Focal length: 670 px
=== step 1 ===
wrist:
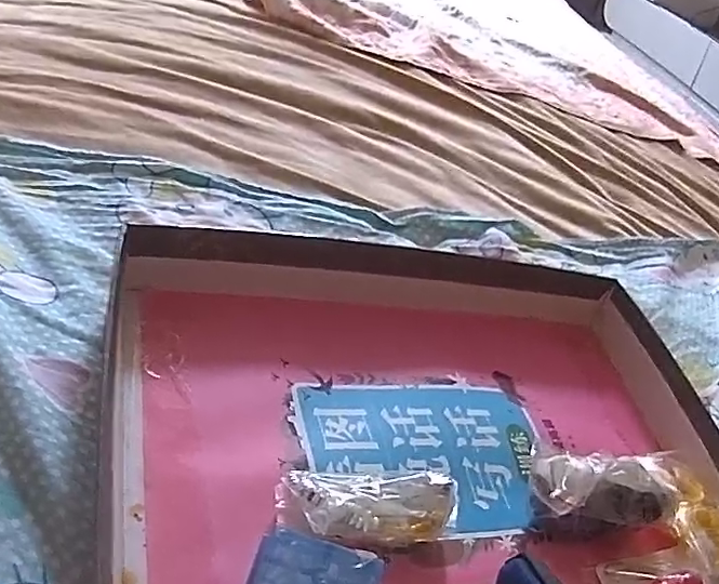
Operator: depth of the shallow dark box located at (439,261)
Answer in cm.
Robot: 36.3 centimetres
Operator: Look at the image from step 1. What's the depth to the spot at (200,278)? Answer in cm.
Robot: 32.4 centimetres
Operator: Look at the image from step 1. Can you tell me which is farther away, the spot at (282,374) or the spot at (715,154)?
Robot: The spot at (715,154)
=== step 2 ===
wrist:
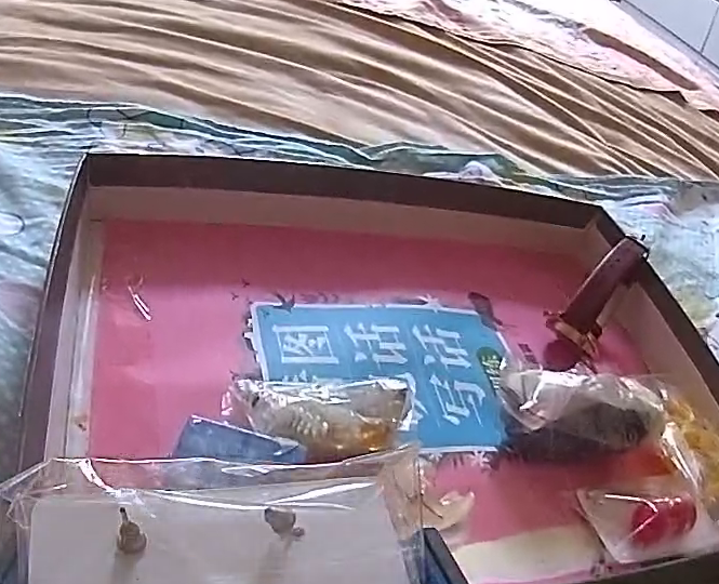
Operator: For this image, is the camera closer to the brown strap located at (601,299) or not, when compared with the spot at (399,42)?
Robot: Yes
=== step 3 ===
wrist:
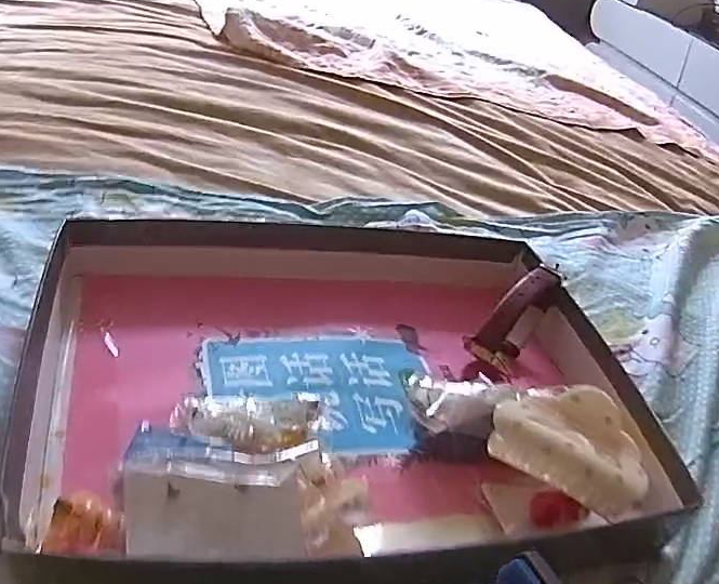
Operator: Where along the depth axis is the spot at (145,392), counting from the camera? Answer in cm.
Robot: 30.3 centimetres
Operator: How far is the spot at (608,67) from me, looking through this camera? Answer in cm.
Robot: 128.2 centimetres
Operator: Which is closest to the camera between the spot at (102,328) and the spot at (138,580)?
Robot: The spot at (138,580)
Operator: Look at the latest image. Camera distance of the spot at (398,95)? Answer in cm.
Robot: 75.4 centimetres
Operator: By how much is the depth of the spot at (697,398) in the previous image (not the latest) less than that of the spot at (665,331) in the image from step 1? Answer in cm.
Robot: 13.2 centimetres
